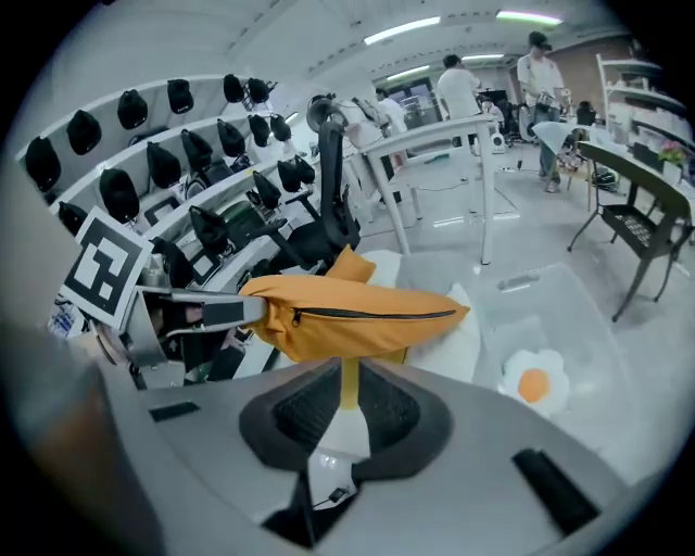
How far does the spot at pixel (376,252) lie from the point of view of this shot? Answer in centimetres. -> approx. 86.7 centimetres
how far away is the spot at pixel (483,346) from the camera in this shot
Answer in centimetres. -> approx. 39.2 centimetres
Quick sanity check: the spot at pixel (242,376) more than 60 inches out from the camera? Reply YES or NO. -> NO
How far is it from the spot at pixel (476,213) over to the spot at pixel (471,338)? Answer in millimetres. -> approx. 1346 millimetres
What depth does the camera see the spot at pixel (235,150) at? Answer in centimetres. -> approx. 71.0 centimetres
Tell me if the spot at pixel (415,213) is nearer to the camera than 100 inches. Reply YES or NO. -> YES
